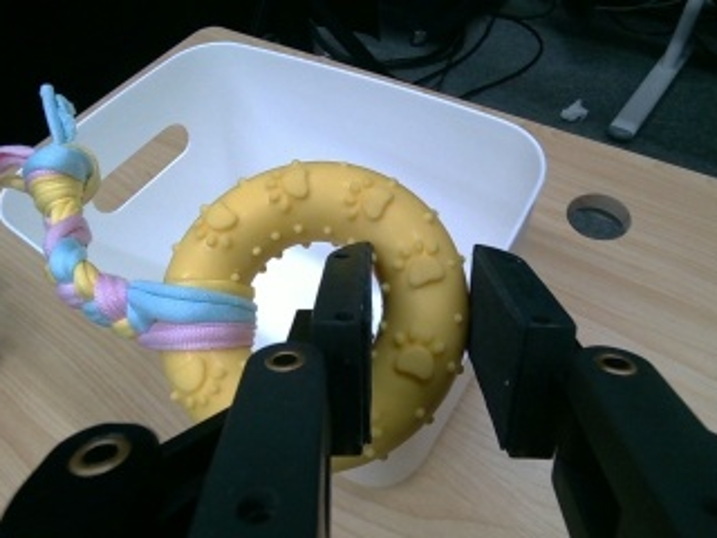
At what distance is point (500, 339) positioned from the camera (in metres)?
0.082

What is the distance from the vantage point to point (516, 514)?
0.275 m

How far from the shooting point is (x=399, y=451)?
231mm

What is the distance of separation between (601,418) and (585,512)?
1.6 cm

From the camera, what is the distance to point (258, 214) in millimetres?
106

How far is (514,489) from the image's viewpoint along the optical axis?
0.924 feet

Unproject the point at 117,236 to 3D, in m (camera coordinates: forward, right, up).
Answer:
(0.345, -0.167, 0.023)

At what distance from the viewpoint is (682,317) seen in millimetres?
328

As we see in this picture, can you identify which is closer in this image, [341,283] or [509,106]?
[341,283]

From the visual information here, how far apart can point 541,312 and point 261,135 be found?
1.126ft

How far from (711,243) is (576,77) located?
1346 mm

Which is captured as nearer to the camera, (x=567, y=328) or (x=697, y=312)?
(x=567, y=328)

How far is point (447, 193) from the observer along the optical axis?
316 mm

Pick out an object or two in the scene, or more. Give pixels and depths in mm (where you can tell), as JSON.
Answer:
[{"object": "white bin", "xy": [278, 101], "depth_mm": 349}, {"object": "rope", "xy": [77, 245]}, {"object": "ring", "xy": [245, 225]}]

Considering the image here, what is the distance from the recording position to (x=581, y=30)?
1634 mm

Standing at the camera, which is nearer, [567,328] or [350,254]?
[567,328]

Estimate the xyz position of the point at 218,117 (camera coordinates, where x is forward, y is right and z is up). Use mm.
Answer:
(369, -104, 113)

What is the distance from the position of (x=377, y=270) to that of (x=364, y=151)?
0.243 metres
